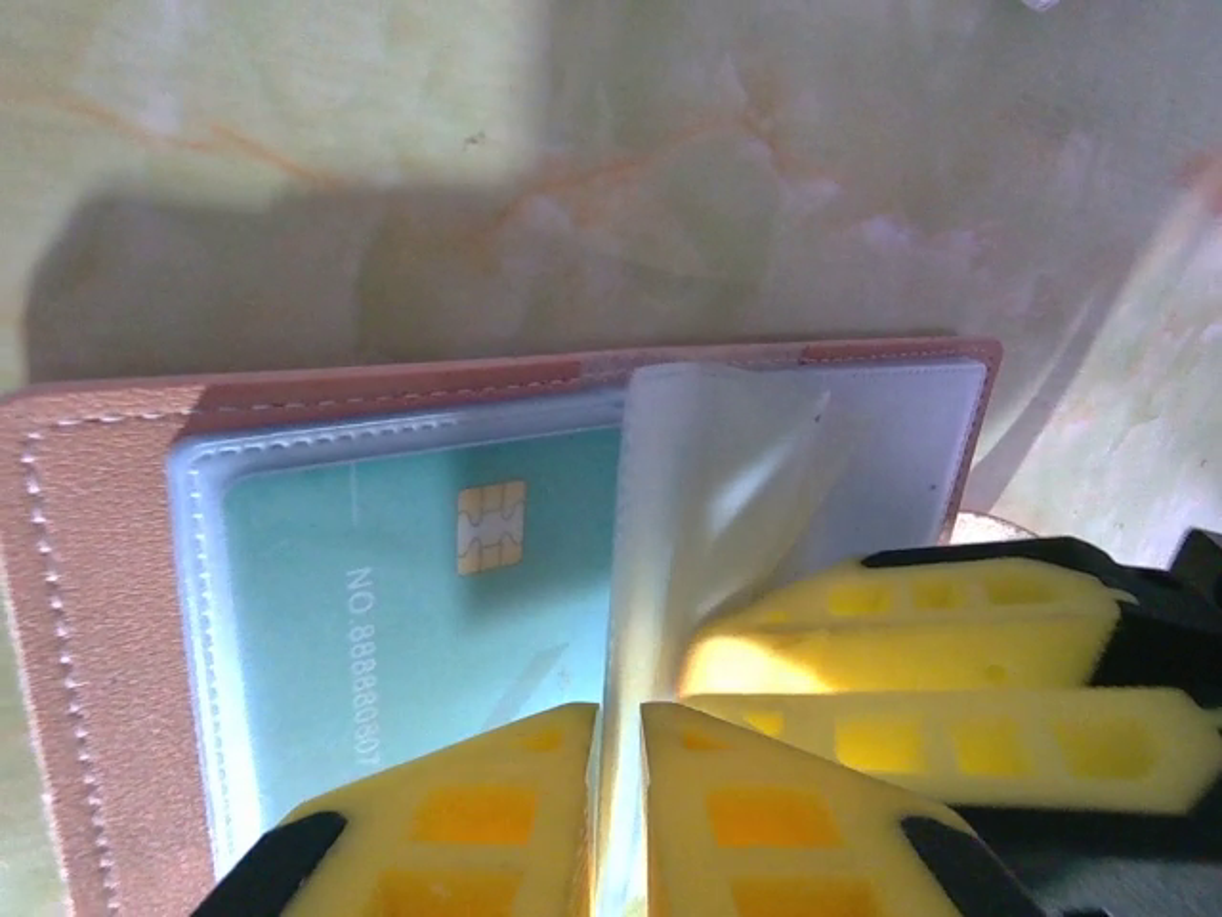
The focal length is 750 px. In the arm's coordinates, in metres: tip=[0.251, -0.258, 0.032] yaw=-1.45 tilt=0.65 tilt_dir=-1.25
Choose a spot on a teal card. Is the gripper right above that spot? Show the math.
Teal card: at (401, 574)
Going straight down, the gripper lands at: (556, 634)
Error right in the image: about -0.021 m
Error up in the image: about 0.018 m
Image right, in the arm's axes = (cos(yaw), sin(yaw)) = (cos(-1.45), sin(-1.45)) = (0.121, -0.993)
Image up, in the arm's axes = (-sin(yaw), cos(yaw)) = (0.993, 0.121)
Move = error right * image right + error up * image up = -0.021 * (0.121, -0.993) + 0.018 * (0.993, 0.121) = (0.015, 0.023) m
New position = tip + move = (0.251, -0.258) + (0.015, 0.023) = (0.266, -0.235) m
Length of the move = sqrt(0.015^2 + 0.023^2) = 0.027 m
Lined up (within 0.02 m)? 0.027 >= 0.02, so no
